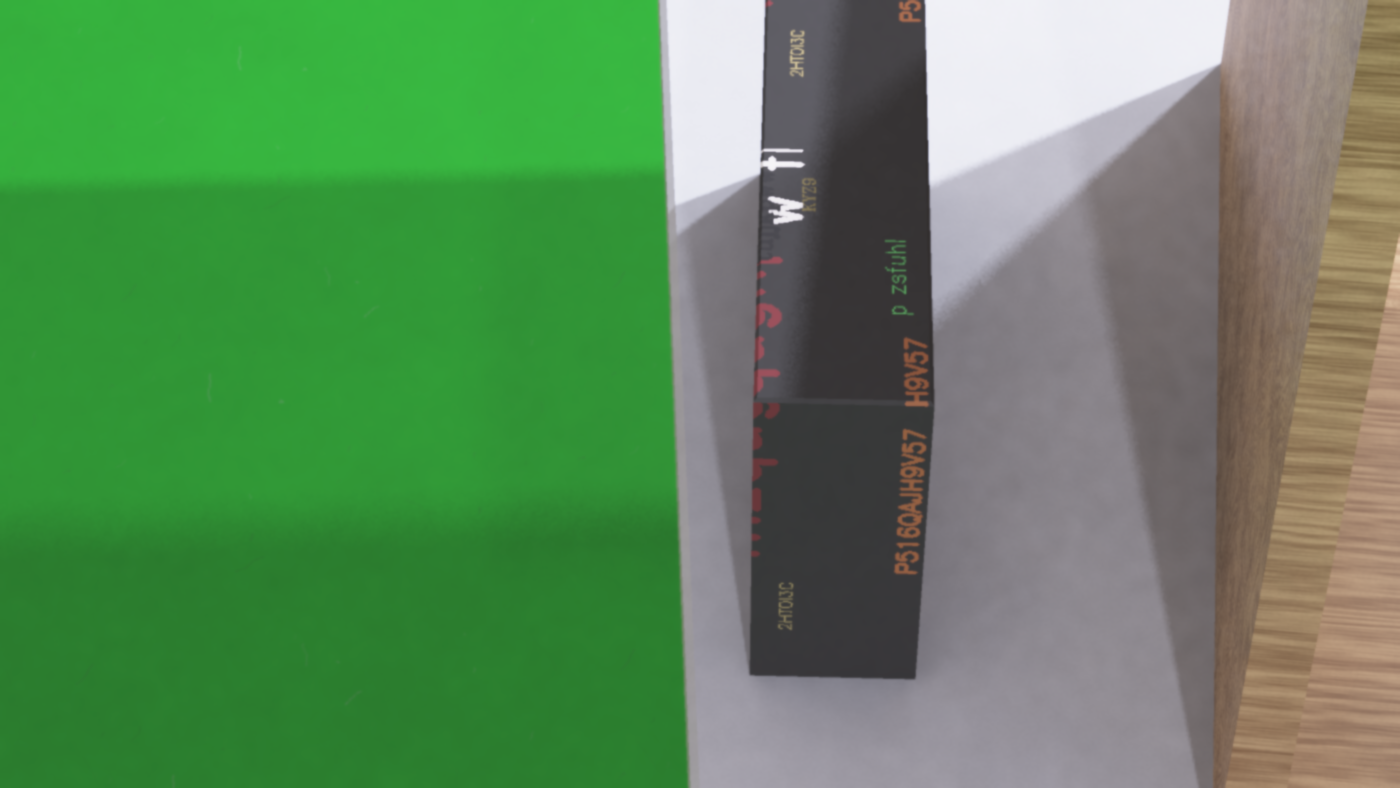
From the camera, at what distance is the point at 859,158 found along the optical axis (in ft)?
2.499

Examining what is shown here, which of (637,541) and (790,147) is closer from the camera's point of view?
(790,147)

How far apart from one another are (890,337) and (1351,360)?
0.124m

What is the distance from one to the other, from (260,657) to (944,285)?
0.794 meters

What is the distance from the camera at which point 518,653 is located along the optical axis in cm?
159.8

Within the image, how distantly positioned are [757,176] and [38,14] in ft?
3.633

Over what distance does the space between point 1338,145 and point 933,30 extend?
34.6cm

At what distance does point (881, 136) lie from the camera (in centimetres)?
76.7

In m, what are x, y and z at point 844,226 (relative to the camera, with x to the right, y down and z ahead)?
(0.032, -0.037, 0.747)

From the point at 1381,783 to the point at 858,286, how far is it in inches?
6.19

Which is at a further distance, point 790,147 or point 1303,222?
point 790,147

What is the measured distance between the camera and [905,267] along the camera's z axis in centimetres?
73.8

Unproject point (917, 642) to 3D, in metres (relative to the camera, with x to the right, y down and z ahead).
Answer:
(0.049, 0.056, 0.766)

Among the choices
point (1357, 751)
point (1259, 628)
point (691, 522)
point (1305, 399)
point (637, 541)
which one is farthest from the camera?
point (637, 541)

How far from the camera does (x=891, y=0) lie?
800mm

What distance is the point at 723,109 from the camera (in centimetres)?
91.2

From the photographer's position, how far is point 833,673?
2.543 ft

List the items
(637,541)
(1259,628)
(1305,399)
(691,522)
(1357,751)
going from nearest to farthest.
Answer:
(1305,399) < (1259,628) < (1357,751) < (691,522) < (637,541)

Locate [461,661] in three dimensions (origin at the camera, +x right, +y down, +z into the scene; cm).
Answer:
(-11.2, 12.5, 159.5)

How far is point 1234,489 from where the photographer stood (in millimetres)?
762

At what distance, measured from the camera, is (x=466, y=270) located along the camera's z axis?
1775 millimetres

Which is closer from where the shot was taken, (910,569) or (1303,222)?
(1303,222)

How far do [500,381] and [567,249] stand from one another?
0.331ft
